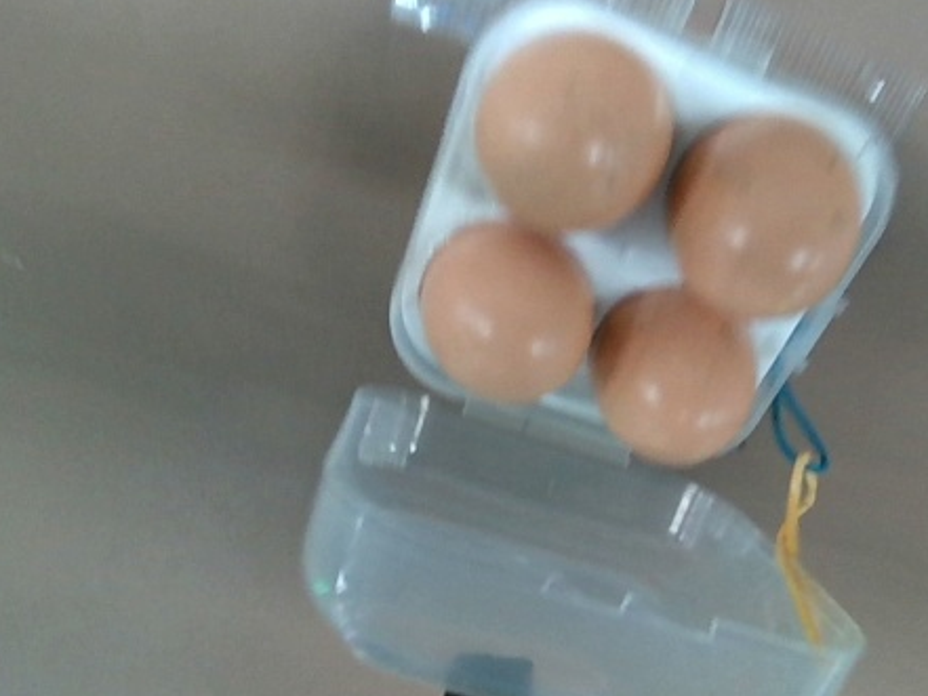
Relative to the camera, the egg seen at <577, 112> sits at a depth of 6.7 in.
A grasp on the egg seen at <577, 112> requires a jaw opening of about 1.7 in.
